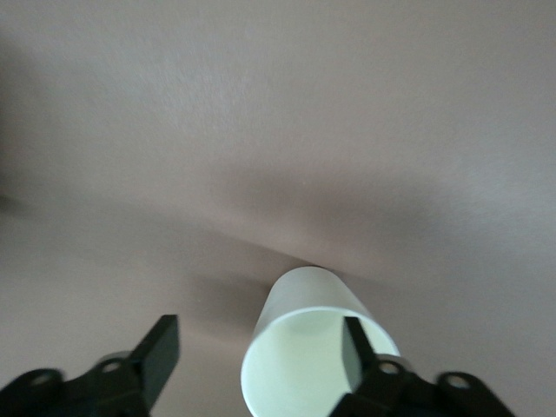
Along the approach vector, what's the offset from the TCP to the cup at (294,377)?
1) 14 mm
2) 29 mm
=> 2)
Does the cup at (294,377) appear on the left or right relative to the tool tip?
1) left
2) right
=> 2)
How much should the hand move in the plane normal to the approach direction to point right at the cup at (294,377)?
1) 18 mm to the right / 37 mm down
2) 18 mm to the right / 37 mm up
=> 1)
